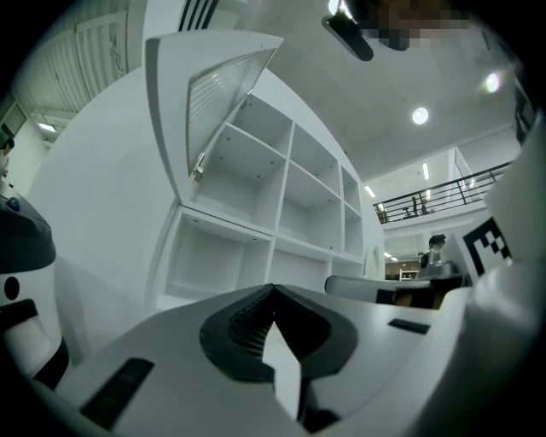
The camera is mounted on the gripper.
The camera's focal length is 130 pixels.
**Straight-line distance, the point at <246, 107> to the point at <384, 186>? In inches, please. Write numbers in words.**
Two hundred forty-five inches

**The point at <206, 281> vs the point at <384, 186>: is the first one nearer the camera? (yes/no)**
Yes

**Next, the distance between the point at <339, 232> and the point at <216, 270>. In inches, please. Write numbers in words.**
Twenty-four inches

